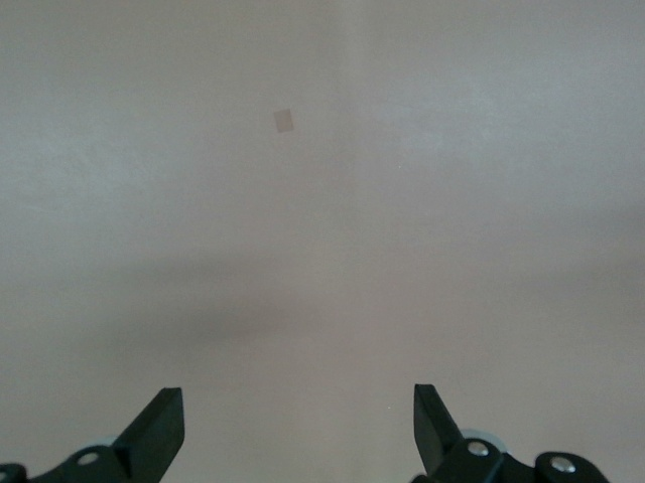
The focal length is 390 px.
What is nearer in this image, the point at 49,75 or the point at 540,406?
the point at 49,75

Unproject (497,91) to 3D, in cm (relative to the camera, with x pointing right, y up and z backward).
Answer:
(24.2, 21.9, -54.7)

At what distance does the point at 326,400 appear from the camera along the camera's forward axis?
2.050ft

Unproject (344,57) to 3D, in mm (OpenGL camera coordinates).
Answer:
(26, 261, -540)

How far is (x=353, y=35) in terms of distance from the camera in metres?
0.535

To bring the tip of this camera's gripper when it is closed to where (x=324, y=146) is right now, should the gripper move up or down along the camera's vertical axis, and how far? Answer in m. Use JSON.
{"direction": "up", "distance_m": 0.205}

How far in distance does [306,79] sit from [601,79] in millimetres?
414

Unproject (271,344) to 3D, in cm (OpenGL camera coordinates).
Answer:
(-8.4, -15.4, -60.9)

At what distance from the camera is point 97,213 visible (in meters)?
0.574

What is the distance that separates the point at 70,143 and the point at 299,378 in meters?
0.490

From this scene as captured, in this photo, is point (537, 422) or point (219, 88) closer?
point (219, 88)

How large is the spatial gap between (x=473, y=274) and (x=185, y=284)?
1.430ft

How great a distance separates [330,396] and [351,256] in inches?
9.14

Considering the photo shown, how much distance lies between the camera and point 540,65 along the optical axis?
0.541m

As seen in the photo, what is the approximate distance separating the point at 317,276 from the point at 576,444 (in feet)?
1.680

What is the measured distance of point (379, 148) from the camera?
0.560m

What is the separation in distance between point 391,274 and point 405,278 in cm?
2.2

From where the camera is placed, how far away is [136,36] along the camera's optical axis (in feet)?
1.753

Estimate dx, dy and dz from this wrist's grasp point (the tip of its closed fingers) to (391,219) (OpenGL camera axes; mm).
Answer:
(108, 101, -413)

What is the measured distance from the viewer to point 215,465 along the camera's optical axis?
64.4 centimetres

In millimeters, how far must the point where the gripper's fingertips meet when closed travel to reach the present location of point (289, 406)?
504

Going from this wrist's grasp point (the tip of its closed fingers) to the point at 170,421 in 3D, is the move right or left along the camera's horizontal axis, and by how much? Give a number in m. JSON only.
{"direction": "left", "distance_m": 0.045}

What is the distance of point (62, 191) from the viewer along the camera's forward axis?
569 mm

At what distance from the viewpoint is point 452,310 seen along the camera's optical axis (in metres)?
0.600

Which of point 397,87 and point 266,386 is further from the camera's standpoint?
point 266,386
